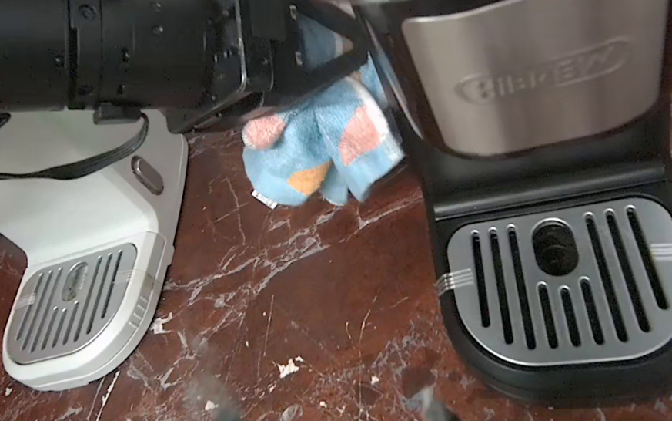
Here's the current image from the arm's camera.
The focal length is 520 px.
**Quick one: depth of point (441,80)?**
15.7 centimetres

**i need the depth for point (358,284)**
31.7 centimetres

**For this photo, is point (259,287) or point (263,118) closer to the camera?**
point (263,118)

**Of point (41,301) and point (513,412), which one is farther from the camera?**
point (41,301)

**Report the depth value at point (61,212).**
37.7 centimetres

